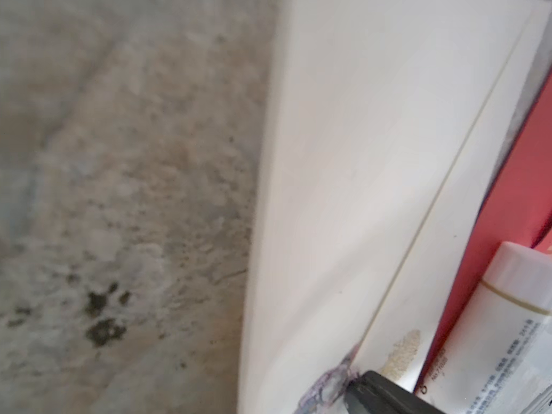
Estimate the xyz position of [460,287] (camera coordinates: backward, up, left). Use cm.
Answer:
(-14.5, -3.1, -7.0)

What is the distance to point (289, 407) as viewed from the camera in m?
0.099

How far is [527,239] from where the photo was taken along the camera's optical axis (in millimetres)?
167

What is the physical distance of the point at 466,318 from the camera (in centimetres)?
15.3

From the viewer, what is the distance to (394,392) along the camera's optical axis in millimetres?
106

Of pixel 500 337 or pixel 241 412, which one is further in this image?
pixel 500 337

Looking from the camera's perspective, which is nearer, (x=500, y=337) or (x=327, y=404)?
(x=327, y=404)

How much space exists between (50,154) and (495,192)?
5.25 inches

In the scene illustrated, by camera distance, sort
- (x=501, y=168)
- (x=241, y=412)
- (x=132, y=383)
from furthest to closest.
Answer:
(x=501, y=168)
(x=241, y=412)
(x=132, y=383)

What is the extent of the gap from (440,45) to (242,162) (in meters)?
0.051

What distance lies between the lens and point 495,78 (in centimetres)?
10.5

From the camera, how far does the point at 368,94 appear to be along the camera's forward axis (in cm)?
7.6

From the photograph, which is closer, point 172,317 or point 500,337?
point 172,317

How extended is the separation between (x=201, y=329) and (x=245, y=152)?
0.112 ft

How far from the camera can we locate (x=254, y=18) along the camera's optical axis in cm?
5.7

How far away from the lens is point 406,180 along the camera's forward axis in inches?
3.74

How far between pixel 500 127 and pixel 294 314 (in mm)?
80

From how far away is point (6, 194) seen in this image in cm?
4.2

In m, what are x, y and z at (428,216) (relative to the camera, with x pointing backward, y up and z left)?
(-0.109, -0.004, -0.042)

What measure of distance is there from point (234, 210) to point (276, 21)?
1.11 inches

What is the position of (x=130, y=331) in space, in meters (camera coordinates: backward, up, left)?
(-0.059, -0.021, 0.026)

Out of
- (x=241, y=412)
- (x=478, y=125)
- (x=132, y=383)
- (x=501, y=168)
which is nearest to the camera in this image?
(x=132, y=383)
